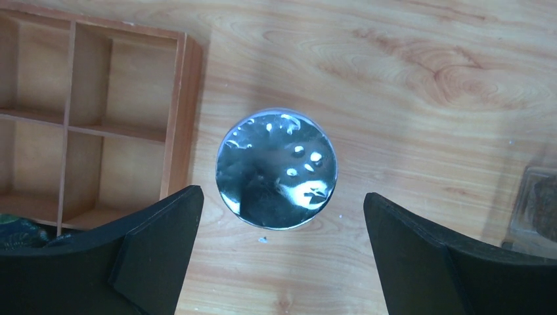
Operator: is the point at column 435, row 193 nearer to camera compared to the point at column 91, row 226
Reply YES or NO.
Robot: NO
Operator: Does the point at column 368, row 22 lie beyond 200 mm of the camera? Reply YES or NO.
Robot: YES
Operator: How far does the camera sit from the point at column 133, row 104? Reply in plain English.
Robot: Looks like 270 mm.
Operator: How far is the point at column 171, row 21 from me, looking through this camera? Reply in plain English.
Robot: Estimated at 264 mm.
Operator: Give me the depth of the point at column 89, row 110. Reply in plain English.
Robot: The point at column 89, row 110 sits about 248 mm away.
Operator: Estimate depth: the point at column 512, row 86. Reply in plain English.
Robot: Roughly 270 mm from the viewpoint.
